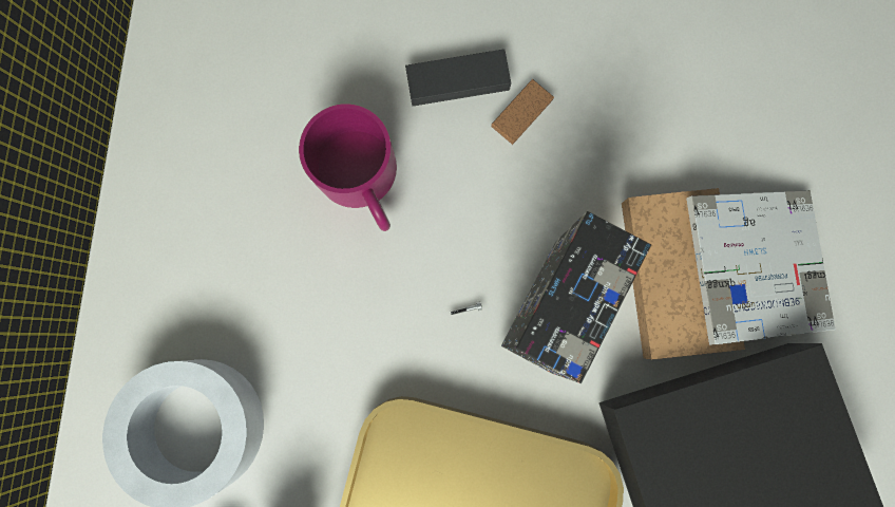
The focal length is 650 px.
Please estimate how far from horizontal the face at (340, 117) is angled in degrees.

90

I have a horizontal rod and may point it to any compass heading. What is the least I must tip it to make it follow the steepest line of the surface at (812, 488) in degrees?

0

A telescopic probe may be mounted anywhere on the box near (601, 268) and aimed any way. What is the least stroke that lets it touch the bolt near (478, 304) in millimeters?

29

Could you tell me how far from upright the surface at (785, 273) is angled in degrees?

74

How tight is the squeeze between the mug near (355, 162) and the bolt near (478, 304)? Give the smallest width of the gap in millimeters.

89

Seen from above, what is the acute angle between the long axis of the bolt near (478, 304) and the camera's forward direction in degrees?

81

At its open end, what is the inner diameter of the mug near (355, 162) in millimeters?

68

